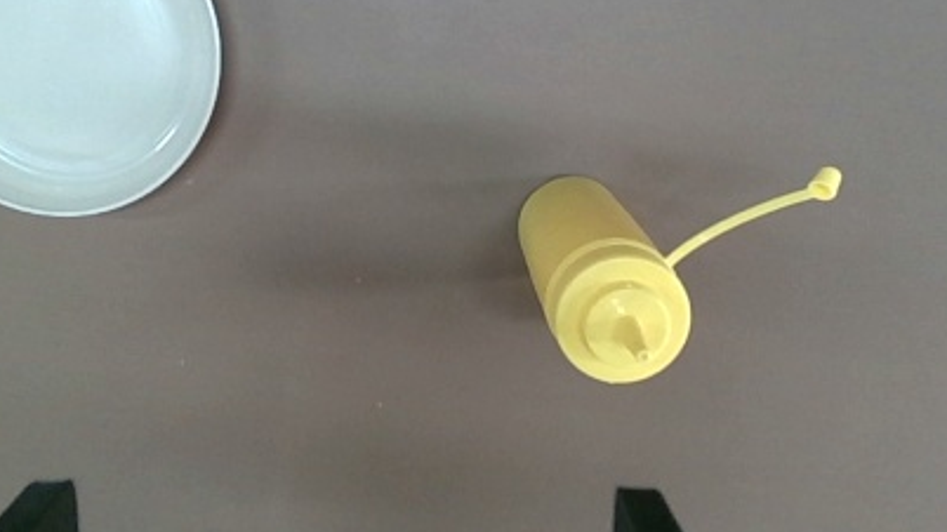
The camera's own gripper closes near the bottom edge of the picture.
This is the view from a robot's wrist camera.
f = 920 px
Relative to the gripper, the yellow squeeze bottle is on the right.
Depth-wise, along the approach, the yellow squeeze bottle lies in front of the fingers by 236 millimetres.
